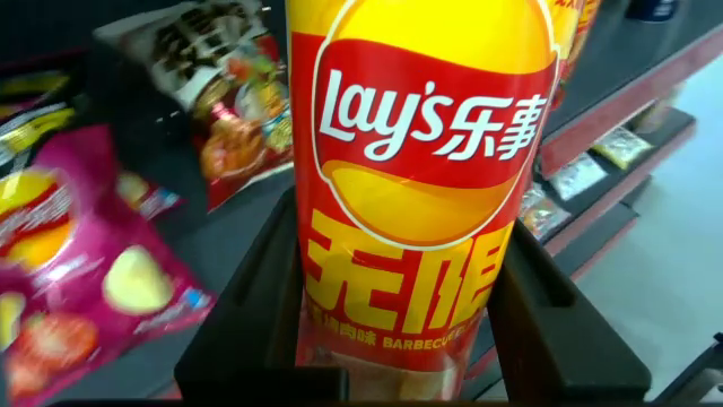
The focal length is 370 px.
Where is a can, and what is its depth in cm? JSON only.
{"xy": [423, 94], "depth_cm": 7.2}
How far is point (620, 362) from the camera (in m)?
0.077
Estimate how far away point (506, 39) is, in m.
0.067
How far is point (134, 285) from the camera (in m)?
0.274
